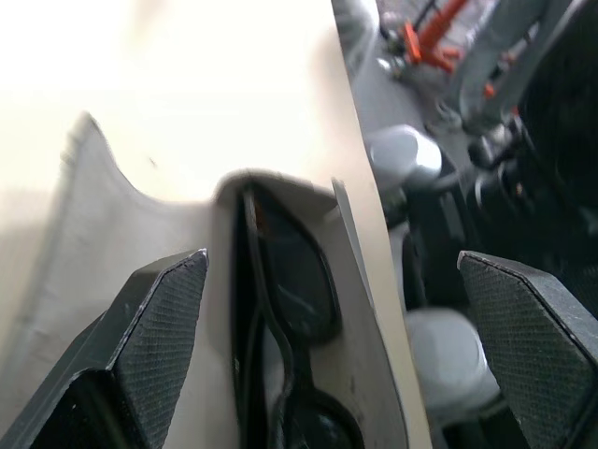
Q: 20 centimeters: is pixel (476, 178) farther than that from the camera?
A: Yes.
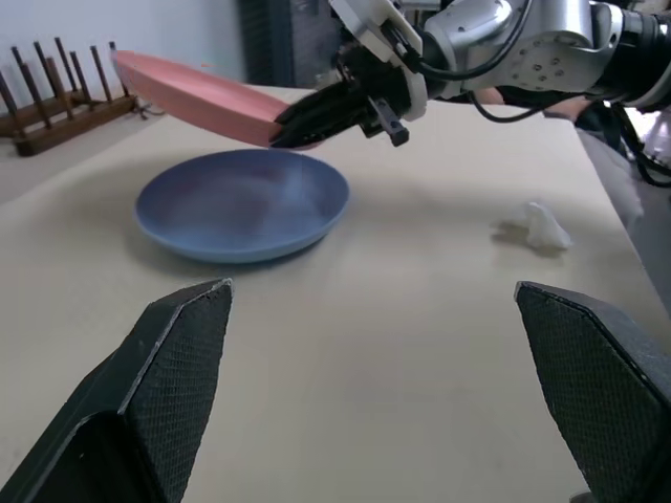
Q: 100 centimeters: is pixel (26, 141) farther than that from the camera?
A: No.
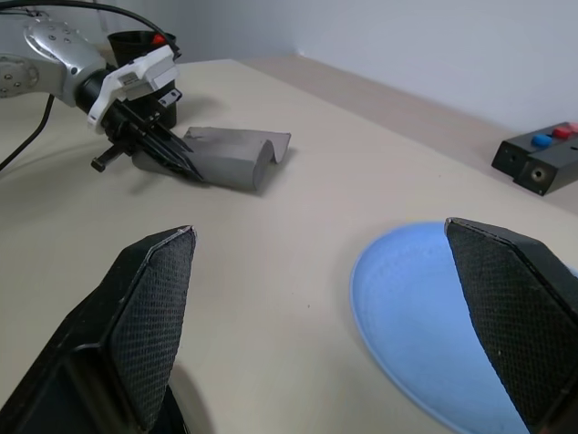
Q: 20 centimeters: is pixel (21, 180) farther than that from the camera?
A: Yes.
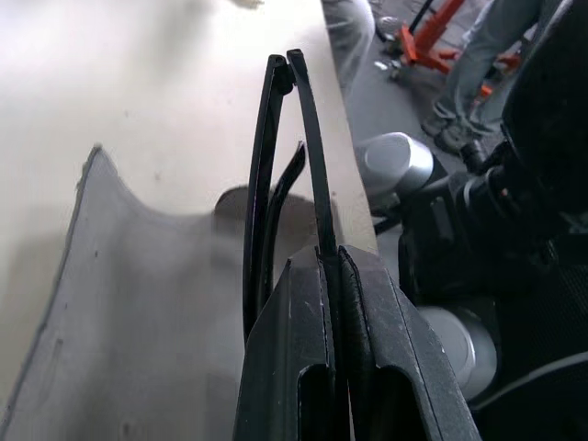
Q: 80 centimeters: is pixel (388, 193) farther than that from the camera?
A: No.
